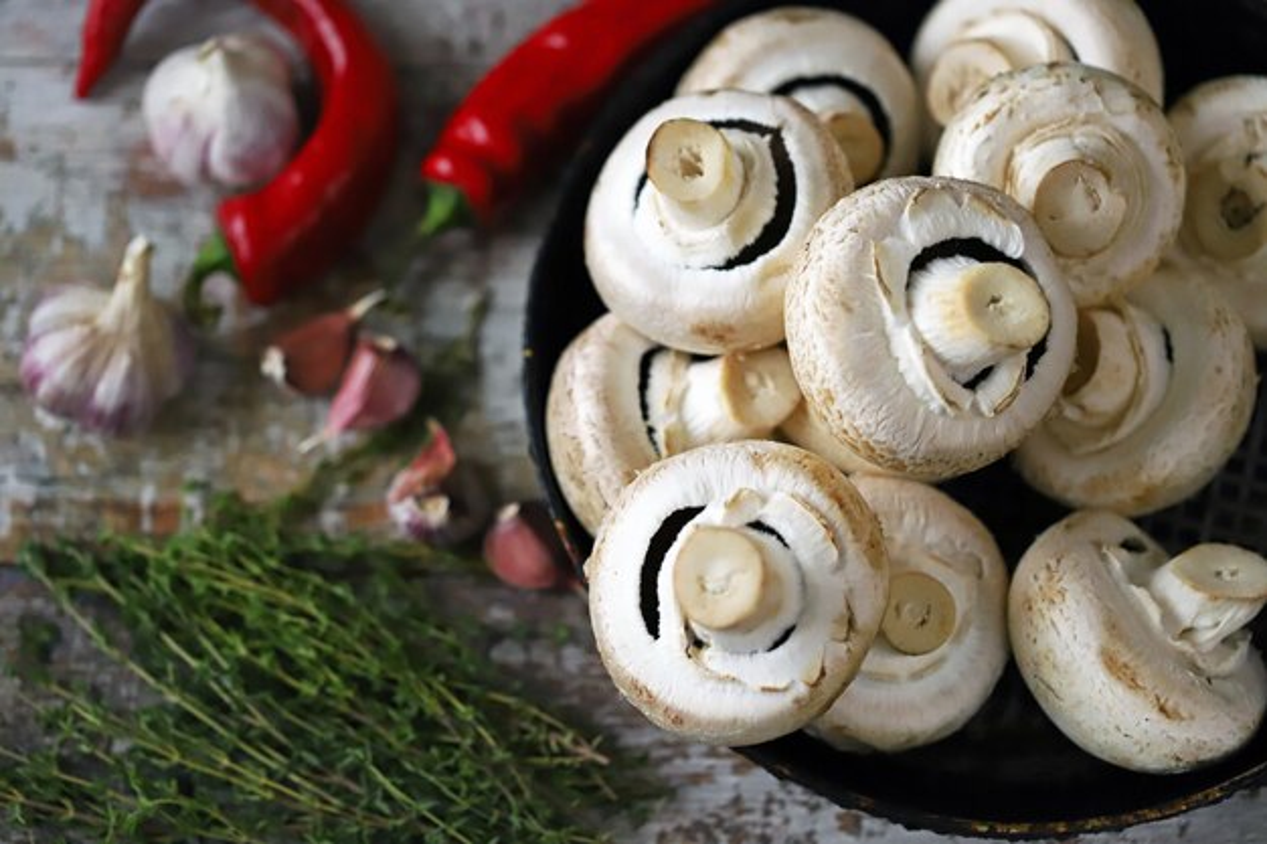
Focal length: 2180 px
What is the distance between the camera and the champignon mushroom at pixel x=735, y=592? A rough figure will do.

It's 397 millimeters away.

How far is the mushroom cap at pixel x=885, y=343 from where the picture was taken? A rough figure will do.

Roughly 414 millimeters from the viewpoint.

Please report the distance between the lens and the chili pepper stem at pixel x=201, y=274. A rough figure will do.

It's about 548 millimeters away.

